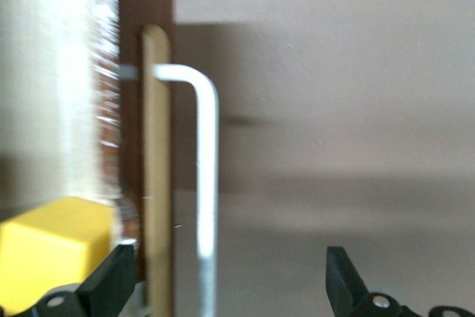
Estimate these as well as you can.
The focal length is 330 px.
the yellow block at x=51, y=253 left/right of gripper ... Left.
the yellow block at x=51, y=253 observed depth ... 16.6 centimeters.
